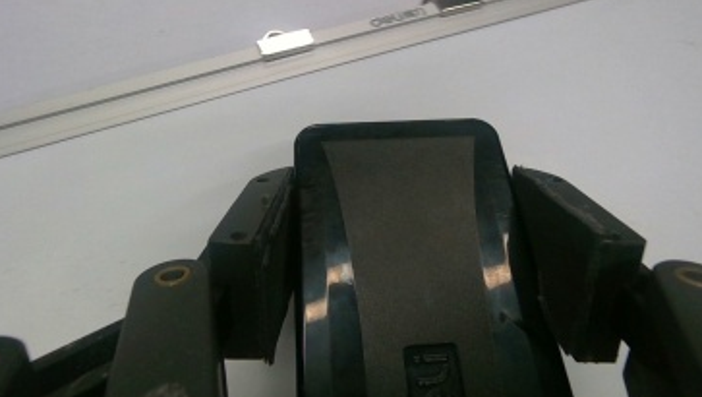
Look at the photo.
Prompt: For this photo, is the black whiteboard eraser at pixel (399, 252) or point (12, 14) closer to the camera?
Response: the black whiteboard eraser at pixel (399, 252)

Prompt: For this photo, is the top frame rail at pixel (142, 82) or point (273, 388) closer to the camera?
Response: point (273, 388)

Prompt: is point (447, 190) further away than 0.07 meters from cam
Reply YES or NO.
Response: YES

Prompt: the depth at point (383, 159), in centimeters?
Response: 9.6 centimeters

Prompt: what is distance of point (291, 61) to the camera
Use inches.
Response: 6.0 inches

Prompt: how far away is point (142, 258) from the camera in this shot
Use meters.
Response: 0.117 meters

